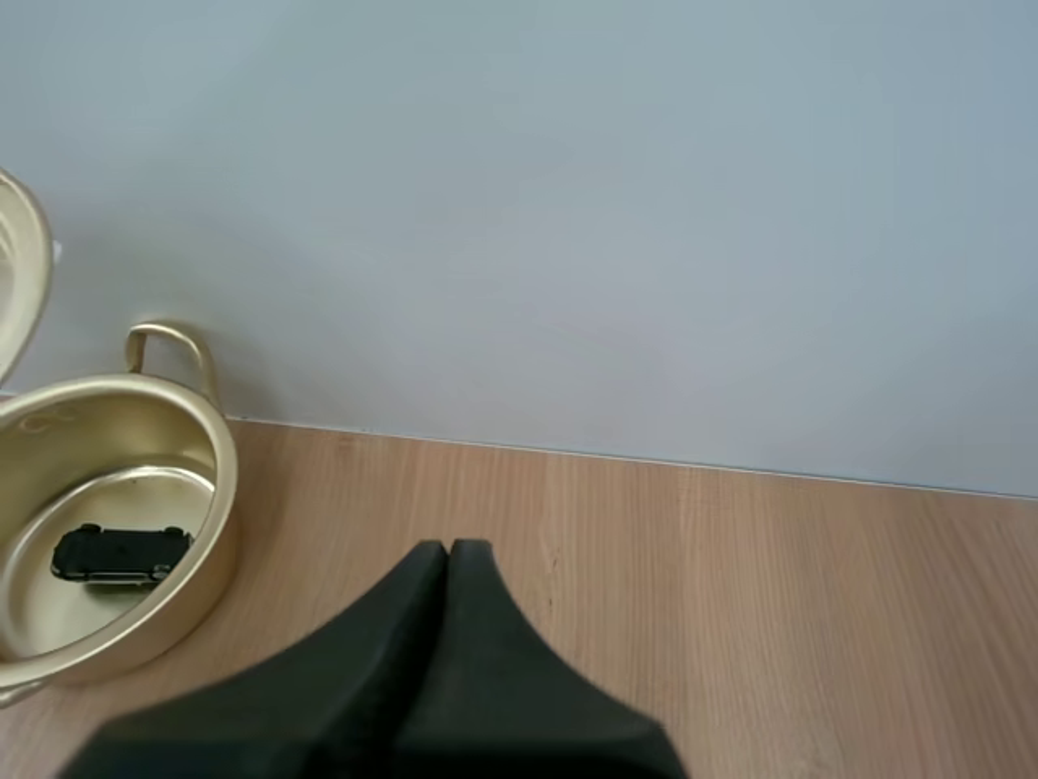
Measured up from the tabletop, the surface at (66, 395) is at 75 mm.
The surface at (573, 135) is 219 mm above the tabletop.
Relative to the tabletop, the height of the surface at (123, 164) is 192 mm.
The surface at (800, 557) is 0 mm above the tabletop.
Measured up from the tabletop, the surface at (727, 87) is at 241 mm.
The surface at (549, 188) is 195 mm above the tabletop.
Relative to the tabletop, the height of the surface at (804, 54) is 254 mm.
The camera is 341 mm above the tabletop.
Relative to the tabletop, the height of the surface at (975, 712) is 0 mm.
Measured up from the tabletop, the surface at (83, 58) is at 236 mm.
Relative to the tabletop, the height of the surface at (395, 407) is 30 mm.
